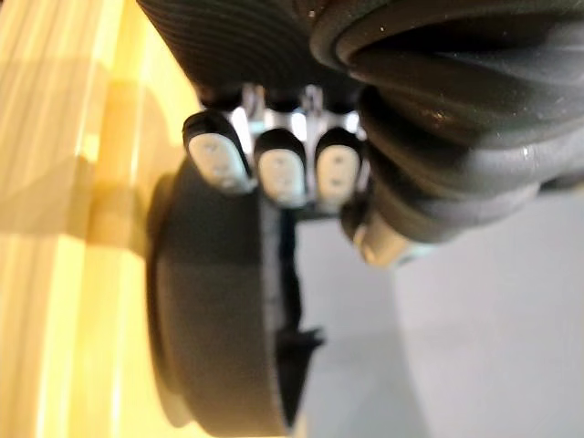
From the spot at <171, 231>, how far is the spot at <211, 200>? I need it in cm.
roughly 2.1 cm
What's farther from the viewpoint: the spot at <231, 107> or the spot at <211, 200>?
the spot at <211, 200>
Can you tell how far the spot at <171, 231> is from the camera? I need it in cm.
roughly 11.7 cm
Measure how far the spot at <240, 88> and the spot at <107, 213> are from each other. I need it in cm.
roughly 6.6 cm
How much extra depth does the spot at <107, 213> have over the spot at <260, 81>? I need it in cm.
roughly 2.0 cm
